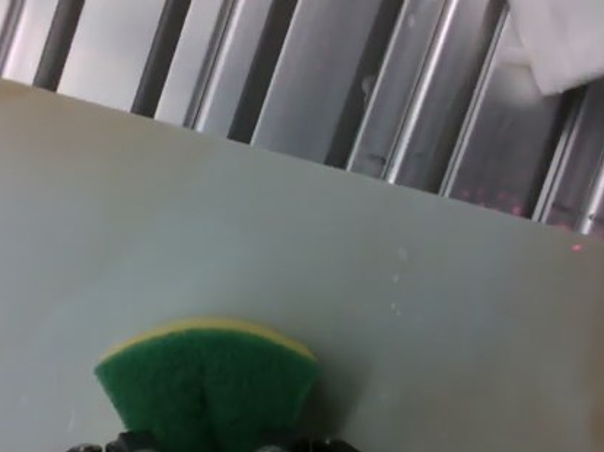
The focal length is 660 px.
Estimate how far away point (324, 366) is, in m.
0.264
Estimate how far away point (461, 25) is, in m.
0.260
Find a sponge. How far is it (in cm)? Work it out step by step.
Pixel: (206, 381)
Edge pixels: (108, 394), (309, 385)
Apparent size = √((309 - 108)² + (394 - 385)²) = 201 px
Physical size ≈ 5.6 cm
Distance from the camera = focal length × physical size / apparent size = 660 × 5.6 / 201 = 18.4 cm
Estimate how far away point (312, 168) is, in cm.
26.2
